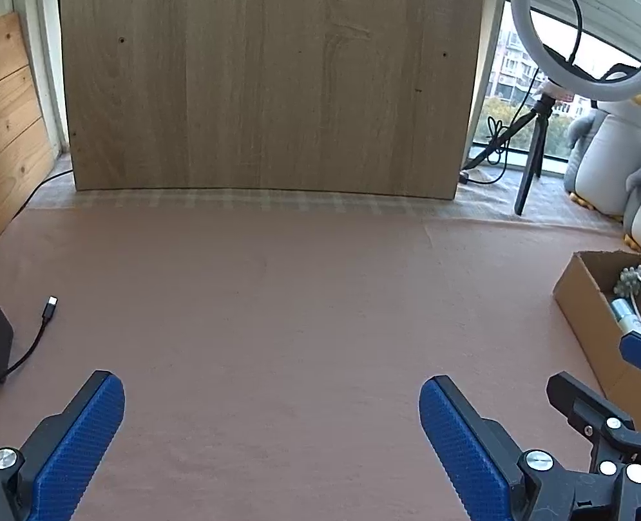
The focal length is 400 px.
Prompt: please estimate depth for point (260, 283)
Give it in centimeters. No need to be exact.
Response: Its depth is about 39 cm.

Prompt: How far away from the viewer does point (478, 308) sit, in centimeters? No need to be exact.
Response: It's 39 cm away.

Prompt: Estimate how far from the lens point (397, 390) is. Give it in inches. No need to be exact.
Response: Around 12 in.

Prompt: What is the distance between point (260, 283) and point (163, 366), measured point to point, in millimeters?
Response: They're about 128 mm apart.

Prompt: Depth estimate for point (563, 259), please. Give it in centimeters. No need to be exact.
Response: Depth: 48 cm.

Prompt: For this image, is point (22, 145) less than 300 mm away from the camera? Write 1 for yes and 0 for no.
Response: 0

